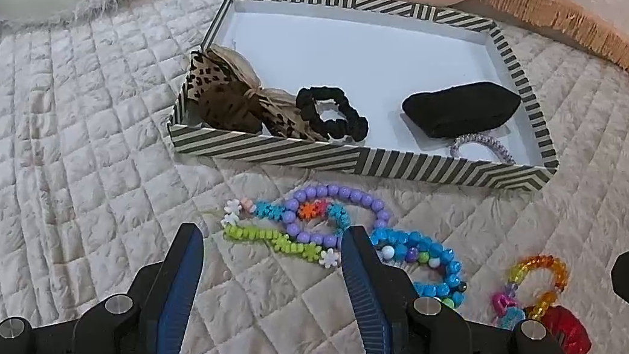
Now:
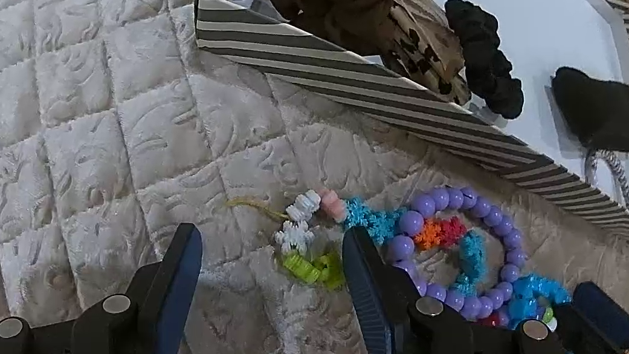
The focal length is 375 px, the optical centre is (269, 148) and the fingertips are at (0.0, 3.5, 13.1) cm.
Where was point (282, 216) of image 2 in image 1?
[224, 213]
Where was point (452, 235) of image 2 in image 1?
[323, 208]
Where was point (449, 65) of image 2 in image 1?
[301, 125]
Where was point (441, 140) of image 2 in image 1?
[307, 163]
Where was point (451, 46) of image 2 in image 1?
[301, 114]
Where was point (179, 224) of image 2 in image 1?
[179, 226]
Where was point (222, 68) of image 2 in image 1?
[189, 159]
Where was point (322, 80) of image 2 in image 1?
[234, 151]
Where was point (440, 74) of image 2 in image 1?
[299, 131]
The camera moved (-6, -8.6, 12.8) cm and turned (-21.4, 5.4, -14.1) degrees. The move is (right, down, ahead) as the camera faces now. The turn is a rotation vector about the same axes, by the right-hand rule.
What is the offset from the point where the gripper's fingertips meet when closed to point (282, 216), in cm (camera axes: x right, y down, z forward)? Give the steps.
In image 1: (224, 213)
Lens distortion: small
With the camera's turn undone = (224, 213) rotated by (21.4, -5.4, 14.1) degrees = (189, 55)
Parallax in y = 55 - 216 = -161 px
Pixels from centre = 55 - 148 = -93 px
Depth = (focal length * move down - pixels from centre * move ahead) / parallax = (375 * (-8.6) - (-93) * 12.8) / (-161) = (-3225 - (-1190.4)) / (-161) = -2034.6 / (-161) = 12.6 cm
Right of the camera = (x - centre x) * depth / focal length = (282 - 269) * 12.6 / 375 = 0.4 cm
Down from the camera = (y - centre y) * depth / focal length = (216 - 148) * 12.6 / 375 = 2.3 cm
Offset = (right, down, depth) - fingertips = (0.4, 2.3, 12.6) - (0.0, 3.5, 13.1) = (0.4, -1.2, -0.5) cm
Between the fingers? maybe
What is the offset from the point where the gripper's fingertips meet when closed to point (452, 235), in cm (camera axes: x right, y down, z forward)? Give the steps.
In image 1: (323, 208)
Lens distortion: too large to triangulate
Depth by eye: about 13.5 cm
Right of the camera: about 7.3 cm
Down from the camera: about 3.5 cm
Offset = (right, down, depth) - fingertips = (7.3, 3.5, 13.5) - (0.0, 3.5, 13.1) = (7.3, 0.0, 0.4) cm
Between the fingers? no
